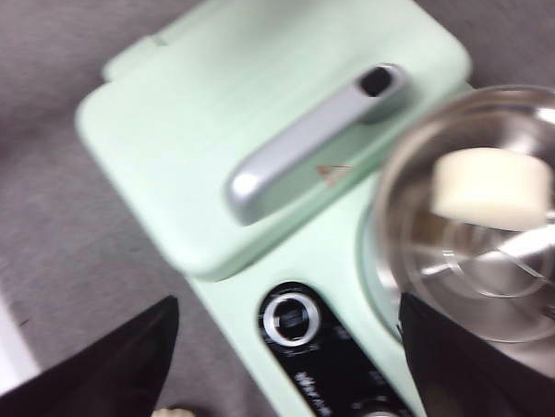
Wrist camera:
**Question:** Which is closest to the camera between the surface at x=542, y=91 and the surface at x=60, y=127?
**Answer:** The surface at x=542, y=91.

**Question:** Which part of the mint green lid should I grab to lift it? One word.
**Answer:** Handle

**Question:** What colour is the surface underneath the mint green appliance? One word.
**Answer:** Grey

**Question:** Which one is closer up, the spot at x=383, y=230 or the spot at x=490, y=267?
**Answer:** The spot at x=383, y=230.

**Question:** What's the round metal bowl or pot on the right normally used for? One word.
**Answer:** Cooking

